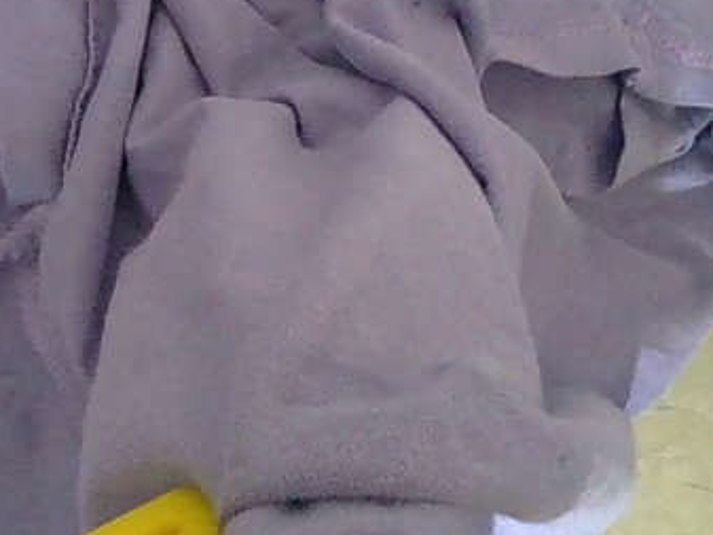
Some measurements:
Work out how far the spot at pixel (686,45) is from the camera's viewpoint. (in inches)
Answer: 11.4 in or so.
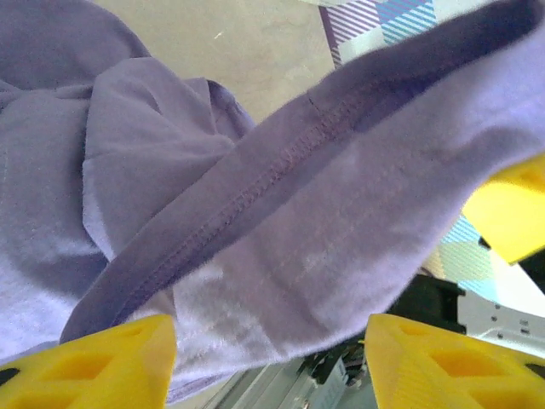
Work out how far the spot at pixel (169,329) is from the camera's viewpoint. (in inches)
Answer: 3.5 in or so.
